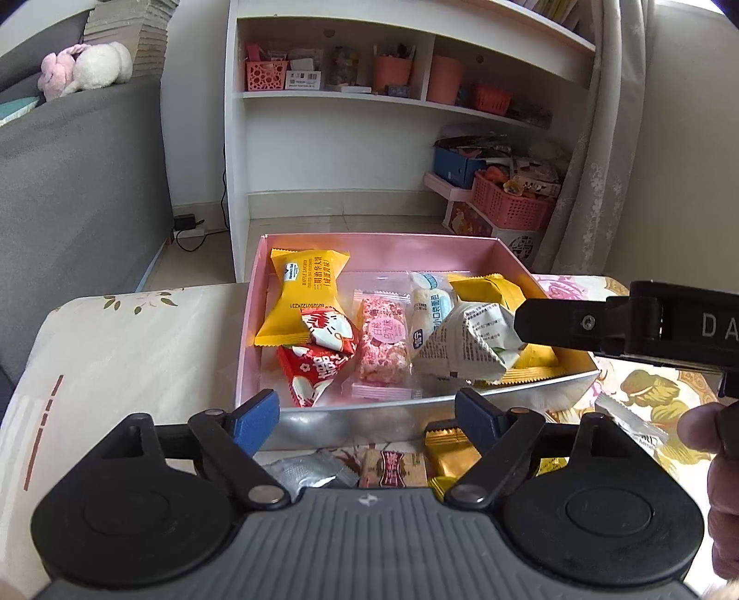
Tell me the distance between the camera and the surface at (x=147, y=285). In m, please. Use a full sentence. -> From where the picture was taken, the surface at (x=147, y=285) is about 0.725 m away.
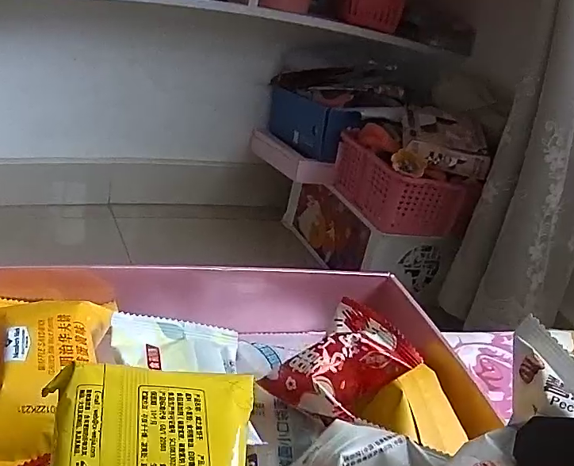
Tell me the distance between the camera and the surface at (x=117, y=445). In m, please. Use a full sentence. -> From where the picture was taken, the surface at (x=117, y=445) is about 0.121 m away.
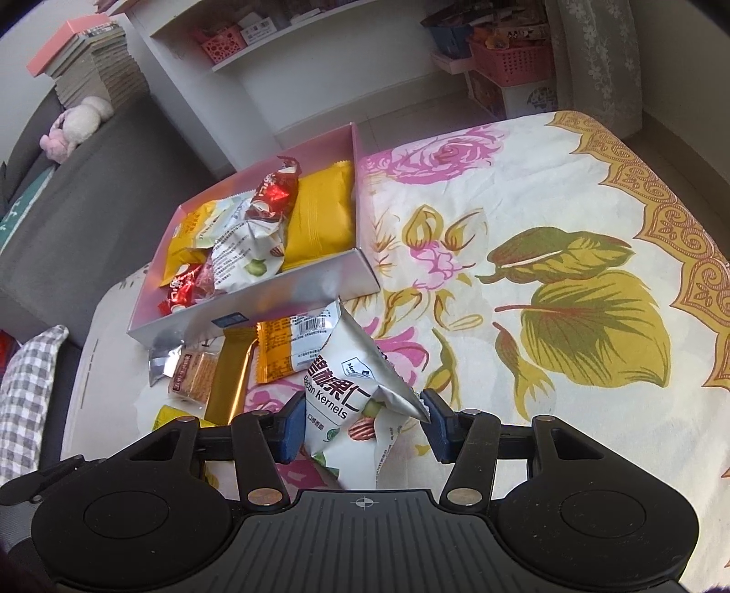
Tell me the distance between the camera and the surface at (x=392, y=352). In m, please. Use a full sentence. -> From where the picture was taken, the surface at (x=392, y=352) is about 0.217 m away.
